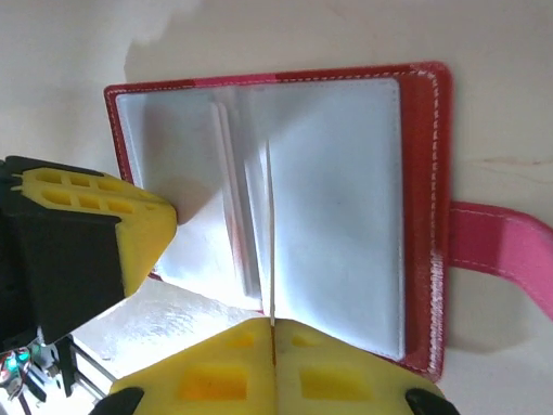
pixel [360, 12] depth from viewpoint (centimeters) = 12.3
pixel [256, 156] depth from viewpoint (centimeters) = 16.5
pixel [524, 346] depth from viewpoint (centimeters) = 12.8
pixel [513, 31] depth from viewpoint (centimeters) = 10.3
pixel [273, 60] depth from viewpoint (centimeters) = 14.6
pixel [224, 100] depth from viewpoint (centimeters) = 16.5
